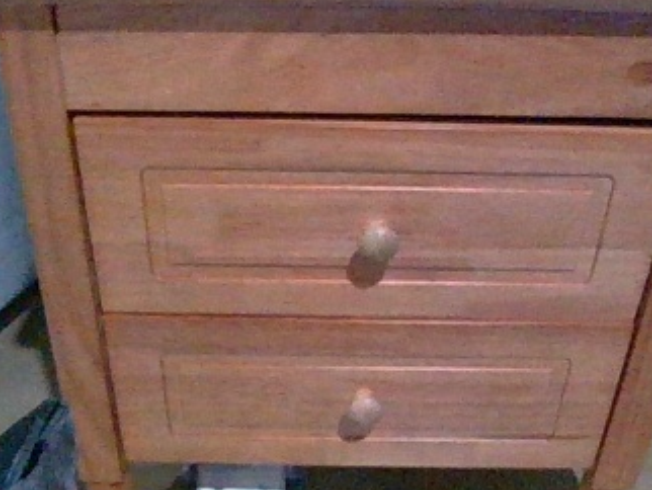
Please compare the surface at (412, 79) and the surface at (13, 343) and say which is nearer to the camera.
Answer: The surface at (412, 79) is the nearer one.
If I'm looking through this camera, how far away is the surface at (582, 294) in inches?
Answer: 20.2 inches from the camera.
Tell me the distance between the camera and the surface at (343, 260). I need it in inches.
Answer: It's roughly 19.6 inches from the lens.
In this image, which is closer: the surface at (308, 333) or the surface at (594, 478)?
Answer: The surface at (308, 333) is closer.
Can you tell how far the surface at (9, 7) is from the camera in inches?
Answer: Somewhere near 15.9 inches.
Distance between the surface at (412, 79) and the surface at (594, 478) please
I need it in inches.
Answer: roughly 14.4 inches
